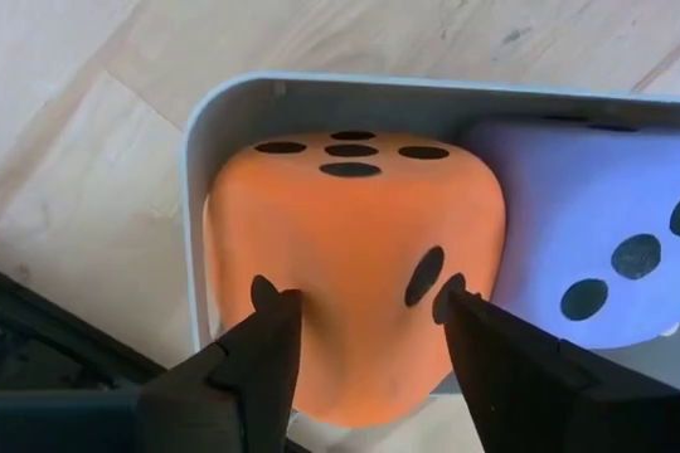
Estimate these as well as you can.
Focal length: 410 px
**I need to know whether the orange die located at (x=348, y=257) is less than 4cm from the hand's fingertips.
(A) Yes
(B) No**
(A)

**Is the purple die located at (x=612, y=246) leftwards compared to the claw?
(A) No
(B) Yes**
(A)

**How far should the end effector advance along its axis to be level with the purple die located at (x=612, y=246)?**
2.5cm

